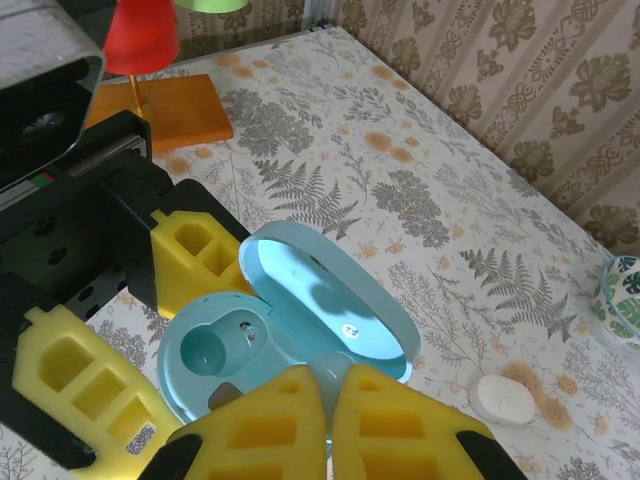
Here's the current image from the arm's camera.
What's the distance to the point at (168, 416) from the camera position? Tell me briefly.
0.102 m or so.
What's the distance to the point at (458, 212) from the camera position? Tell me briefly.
0.532 m or so.
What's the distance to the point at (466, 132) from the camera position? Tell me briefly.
0.636 m or so.
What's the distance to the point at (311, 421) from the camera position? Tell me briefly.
0.067 m or so.
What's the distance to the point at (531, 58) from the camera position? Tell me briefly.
0.532 m or so.
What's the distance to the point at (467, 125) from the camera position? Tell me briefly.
0.654 m or so.
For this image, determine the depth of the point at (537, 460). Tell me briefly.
Maybe 0.371 m.
